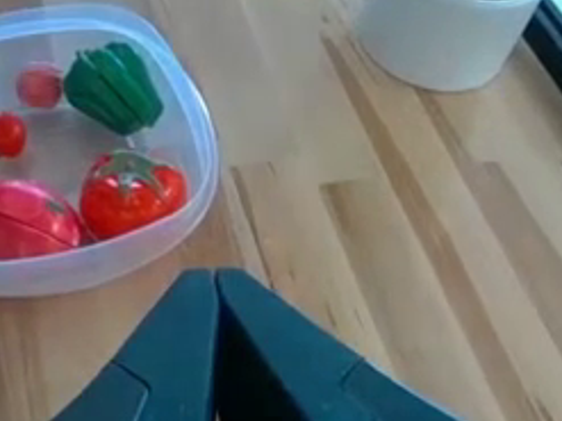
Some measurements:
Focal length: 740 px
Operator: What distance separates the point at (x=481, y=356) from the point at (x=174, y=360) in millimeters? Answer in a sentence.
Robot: The point at (x=174, y=360) lies at a distance from the point at (x=481, y=356) of about 353 mm.
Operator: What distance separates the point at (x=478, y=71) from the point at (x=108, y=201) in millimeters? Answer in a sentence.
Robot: The point at (x=108, y=201) lies at a distance from the point at (x=478, y=71) of about 264 mm.
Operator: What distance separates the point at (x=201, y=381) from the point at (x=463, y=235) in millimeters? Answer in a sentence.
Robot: The point at (x=463, y=235) lies at a distance from the point at (x=201, y=381) of about 388 mm.
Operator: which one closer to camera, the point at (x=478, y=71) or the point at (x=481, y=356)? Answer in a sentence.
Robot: Of the point at (x=478, y=71) and the point at (x=481, y=356), the lower depth value goes to the point at (x=481, y=356).
